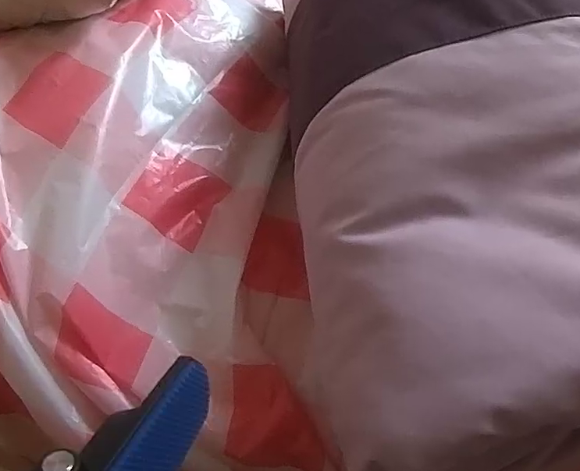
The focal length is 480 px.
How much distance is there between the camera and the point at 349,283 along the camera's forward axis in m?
0.19

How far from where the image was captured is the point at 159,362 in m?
0.26

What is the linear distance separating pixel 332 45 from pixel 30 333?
9.30 inches

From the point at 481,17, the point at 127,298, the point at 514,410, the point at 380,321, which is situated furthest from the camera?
the point at 127,298

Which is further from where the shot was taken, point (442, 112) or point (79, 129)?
point (79, 129)

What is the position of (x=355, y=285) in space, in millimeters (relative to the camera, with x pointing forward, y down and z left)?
(186, 19, -25)

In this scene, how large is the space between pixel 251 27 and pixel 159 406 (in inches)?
14.07

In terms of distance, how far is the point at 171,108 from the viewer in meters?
0.32

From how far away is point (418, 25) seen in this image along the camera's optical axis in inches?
9.06

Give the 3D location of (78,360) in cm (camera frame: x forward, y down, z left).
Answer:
(23.9, 6.7, 11.9)

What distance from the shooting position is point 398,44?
231 millimetres

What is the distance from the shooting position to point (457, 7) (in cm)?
22.4

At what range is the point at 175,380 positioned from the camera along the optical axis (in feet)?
0.34

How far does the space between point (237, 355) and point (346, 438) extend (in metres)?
0.10

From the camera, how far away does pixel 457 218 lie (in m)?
0.18

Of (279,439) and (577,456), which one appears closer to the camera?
(577,456)

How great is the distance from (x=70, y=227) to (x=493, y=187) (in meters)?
0.22
